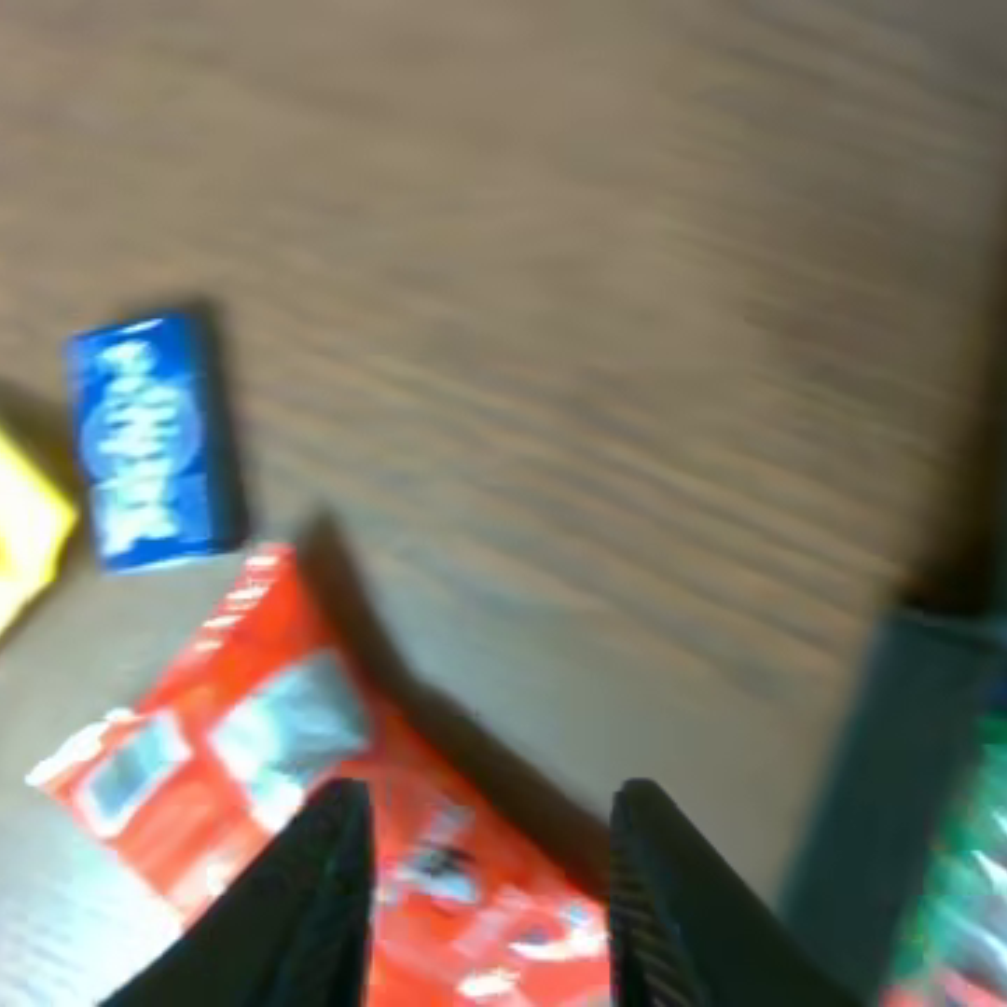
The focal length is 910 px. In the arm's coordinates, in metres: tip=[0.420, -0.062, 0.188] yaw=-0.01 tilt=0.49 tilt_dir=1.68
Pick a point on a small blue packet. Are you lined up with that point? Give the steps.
Small blue packet: pixel (155, 432)
Where the gripper would land: (516, 629)
Offset right in the picture ≈ -0.113 m
Offset up in the picture ≈ 0.062 m
Picture right, in the arm's axes = (cos(yaw), sin(yaw)) = (cos(-0.01), sin(-0.01)) = (1.000, -0.010)
Picture up, in the arm's axes = (-sin(yaw), cos(yaw)) = (0.010, 1.000)
Move = offset right · picture right + offset up · picture up = -0.113 · (1.000, -0.010) + 0.062 · (0.010, 1.000) = (-0.112, 0.063) m
Goal = tip + move = (0.420, -0.062) + (-0.112, 0.063) = (0.308, 0.001) m
Length of the move = √((-0.112)² + 0.063²) = 0.129 m
Lined up (within 0.02 m)? 0.129 ≥ 0.02, so no
